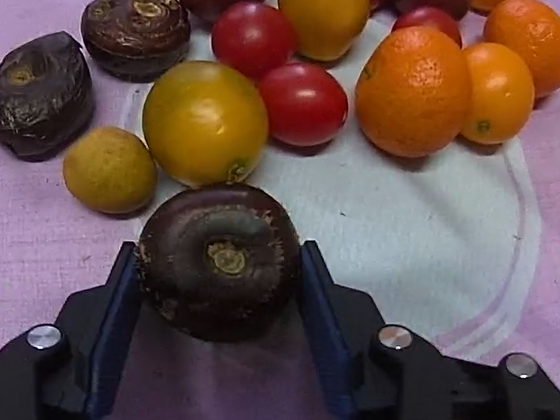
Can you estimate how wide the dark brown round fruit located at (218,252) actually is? 41 mm wide.
